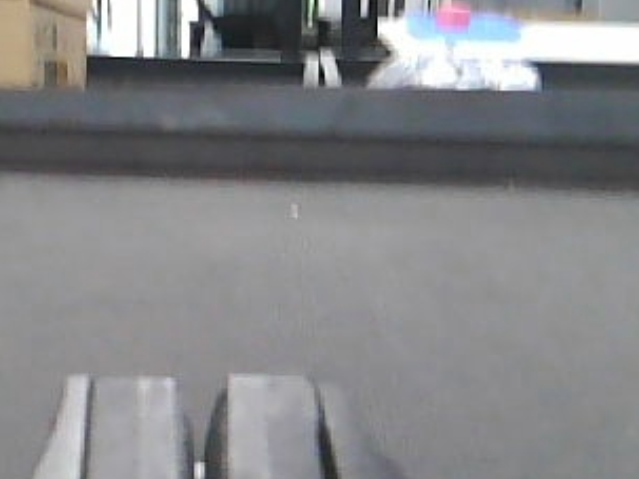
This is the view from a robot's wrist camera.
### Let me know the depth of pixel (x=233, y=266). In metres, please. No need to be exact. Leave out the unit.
0.70

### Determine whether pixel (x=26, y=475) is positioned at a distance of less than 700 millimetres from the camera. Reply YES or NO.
YES

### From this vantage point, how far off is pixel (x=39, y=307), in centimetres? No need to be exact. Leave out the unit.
61

